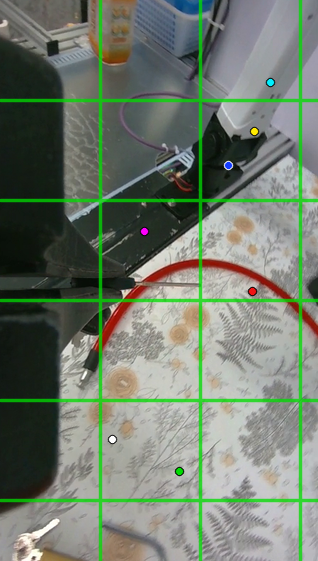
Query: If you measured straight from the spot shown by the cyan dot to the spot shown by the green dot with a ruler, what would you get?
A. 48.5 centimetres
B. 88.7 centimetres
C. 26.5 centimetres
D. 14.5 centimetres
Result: A
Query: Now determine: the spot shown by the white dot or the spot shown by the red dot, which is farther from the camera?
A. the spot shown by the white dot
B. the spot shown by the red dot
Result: B
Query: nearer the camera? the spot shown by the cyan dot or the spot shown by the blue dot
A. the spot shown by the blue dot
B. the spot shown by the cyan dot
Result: B
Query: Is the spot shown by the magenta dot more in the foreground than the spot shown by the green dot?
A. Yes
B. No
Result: B
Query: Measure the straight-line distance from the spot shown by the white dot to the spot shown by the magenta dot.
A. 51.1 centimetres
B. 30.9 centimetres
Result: B
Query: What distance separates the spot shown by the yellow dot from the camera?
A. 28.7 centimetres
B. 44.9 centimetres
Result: B
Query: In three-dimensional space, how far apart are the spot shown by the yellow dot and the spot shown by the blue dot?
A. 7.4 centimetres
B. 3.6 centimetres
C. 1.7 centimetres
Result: A
